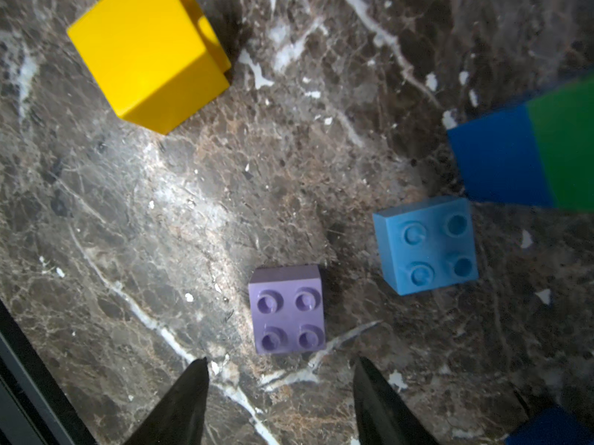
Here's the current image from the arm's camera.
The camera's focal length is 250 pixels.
With pixel x growing to the right, is the x of the light-blue brick seen at (424,232) minus the x of the large yellow plastic brick seen at (149,48) negative or positive?
Answer:
positive
Would shifting the large yellow plastic brick seen at (149,48) to the left, in the camera's view, reduce its clearance from the lilac brick seen at (285,289)?
Answer:
no
If each object's y is its pixel distance from the top edge of the image, which is farther from zero, the large yellow plastic brick seen at (149,48) or the light-blue brick seen at (424,232)?
Answer:
the light-blue brick
Suppose a light puff of air blows the lilac brick seen at (285,289) slightly toward the camera's left. Do the lilac brick seen at (285,289) and the light-blue brick seen at (424,232) end up closer together or further apart?
Answer:
further apart
